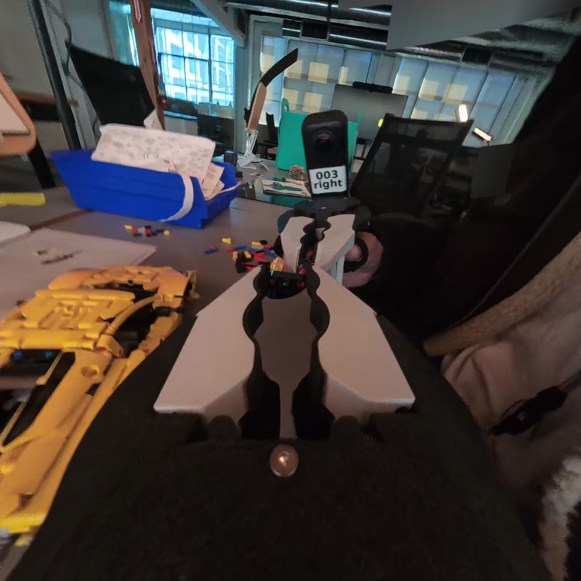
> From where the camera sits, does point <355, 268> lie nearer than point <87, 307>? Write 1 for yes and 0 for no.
0
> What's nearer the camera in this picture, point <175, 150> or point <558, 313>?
point <558, 313>
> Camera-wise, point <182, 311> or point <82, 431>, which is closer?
point <82, 431>
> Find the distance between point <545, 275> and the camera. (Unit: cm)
19.3
